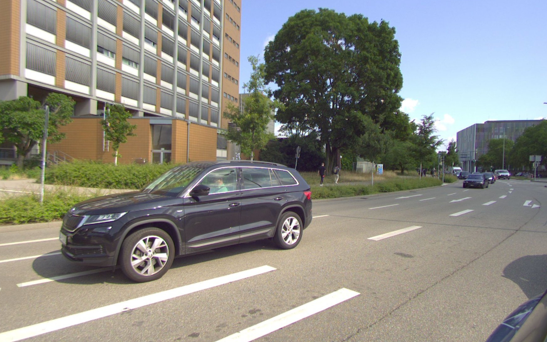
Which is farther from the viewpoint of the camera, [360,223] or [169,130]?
[169,130]

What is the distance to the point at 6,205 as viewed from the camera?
24.8 feet

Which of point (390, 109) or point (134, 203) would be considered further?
point (390, 109)

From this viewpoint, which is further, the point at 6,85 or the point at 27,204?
the point at 6,85

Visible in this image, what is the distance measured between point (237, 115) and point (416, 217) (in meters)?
7.84

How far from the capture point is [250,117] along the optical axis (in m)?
12.6

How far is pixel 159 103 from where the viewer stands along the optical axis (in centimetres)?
4084

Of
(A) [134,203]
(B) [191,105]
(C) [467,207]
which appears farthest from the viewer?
(B) [191,105]

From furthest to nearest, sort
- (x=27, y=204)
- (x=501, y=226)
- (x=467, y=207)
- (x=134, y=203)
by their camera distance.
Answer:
1. (x=467, y=207)
2. (x=501, y=226)
3. (x=27, y=204)
4. (x=134, y=203)

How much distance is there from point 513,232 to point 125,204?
906 cm

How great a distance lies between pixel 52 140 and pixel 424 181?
31098 mm

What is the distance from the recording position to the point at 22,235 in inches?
264

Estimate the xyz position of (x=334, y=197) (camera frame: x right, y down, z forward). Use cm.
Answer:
(325, 136, 1668)

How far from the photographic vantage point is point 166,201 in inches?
169

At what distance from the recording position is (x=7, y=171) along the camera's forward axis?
22052 mm

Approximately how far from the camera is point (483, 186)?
1206 inches

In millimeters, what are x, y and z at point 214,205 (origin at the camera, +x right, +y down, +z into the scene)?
(-917, 520, 4804)

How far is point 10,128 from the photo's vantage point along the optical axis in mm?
22641

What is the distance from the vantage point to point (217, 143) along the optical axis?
31.5 meters

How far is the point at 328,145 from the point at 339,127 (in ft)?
16.7

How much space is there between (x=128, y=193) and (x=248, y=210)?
198 centimetres

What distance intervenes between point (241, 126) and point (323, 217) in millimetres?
5508

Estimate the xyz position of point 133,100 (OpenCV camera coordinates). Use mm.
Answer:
(-16842, -8133, 36648)
